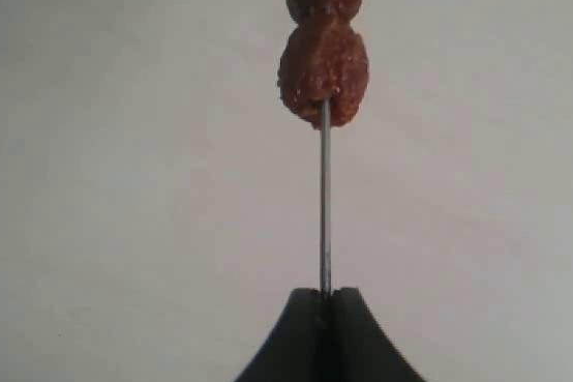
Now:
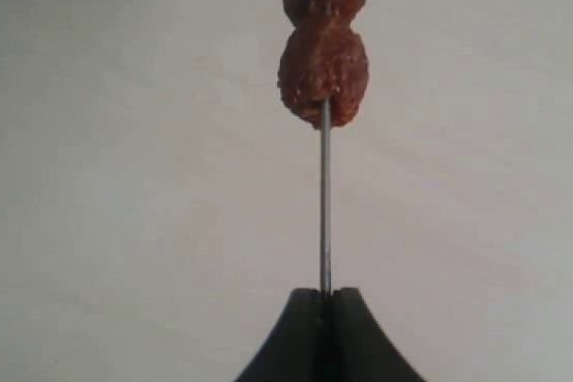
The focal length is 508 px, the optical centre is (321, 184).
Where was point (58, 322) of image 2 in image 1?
[66, 295]
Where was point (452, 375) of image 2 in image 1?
[462, 346]
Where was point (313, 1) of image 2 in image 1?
moved
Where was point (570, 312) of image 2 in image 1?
out of view
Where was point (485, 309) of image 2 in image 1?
[496, 279]
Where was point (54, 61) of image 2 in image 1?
[54, 29]
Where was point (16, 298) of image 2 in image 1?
[22, 271]
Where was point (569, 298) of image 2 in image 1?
out of view
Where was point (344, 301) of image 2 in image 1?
on the gripper
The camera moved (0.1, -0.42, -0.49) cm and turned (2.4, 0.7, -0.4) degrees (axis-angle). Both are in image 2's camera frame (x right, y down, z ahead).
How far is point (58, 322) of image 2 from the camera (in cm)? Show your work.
Same point in image 1: (66, 295)
Lens distortion: small
With the camera's turn undone = (66, 295) rotated by (-2.4, -0.7, 0.4) degrees = (55, 316)
Parallax in y = 316 − 322 = -6 px, too small to triangulate
Depth ≈ 24.6 cm
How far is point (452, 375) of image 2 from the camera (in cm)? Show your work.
Same point in image 1: (462, 346)
Lens distortion: small
With the camera's turn undone = (462, 346) rotated by (-2.4, -0.7, 0.4) degrees = (456, 370)
Parallax in y = 370 − 375 = -5 px, too small to triangulate
Depth ≈ 25.3 cm
